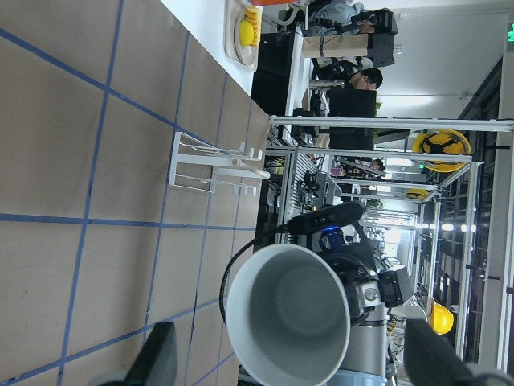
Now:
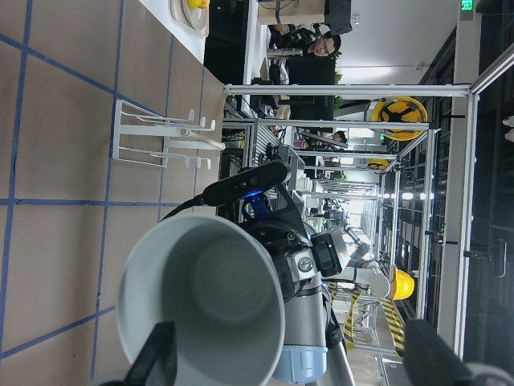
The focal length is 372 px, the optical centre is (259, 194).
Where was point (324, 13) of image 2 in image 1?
[367, 47]
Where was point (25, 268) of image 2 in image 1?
[91, 281]
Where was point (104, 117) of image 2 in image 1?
[164, 146]
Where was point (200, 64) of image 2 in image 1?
[248, 97]
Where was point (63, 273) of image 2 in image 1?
[121, 287]
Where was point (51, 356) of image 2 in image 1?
[105, 364]
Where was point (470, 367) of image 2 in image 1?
on the gripper
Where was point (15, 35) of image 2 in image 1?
[101, 78]
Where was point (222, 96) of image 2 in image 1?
[267, 127]
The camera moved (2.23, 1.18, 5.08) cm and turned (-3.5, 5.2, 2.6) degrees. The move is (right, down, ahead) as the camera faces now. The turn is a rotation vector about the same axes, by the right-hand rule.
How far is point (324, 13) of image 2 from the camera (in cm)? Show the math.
Same point in image 1: (367, 47)
Lens distortion: small
With the camera's turn undone = (367, 47) rotated by (3.5, -5.2, -2.6) degrees = (326, 19)
Shift in y = 19 − 13 = 6 px, too small to triangulate
Depth by eye ≈ 215.4 cm
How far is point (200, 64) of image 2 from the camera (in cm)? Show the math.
Same point in image 1: (248, 97)
Lens distortion: small
With the camera's turn undone = (248, 97) rotated by (3.5, -5.2, -2.6) degrees = (208, 73)
Shift in y = 73 − 64 = 9 px, too small to triangulate
Depth by eye ≈ 123.4 cm
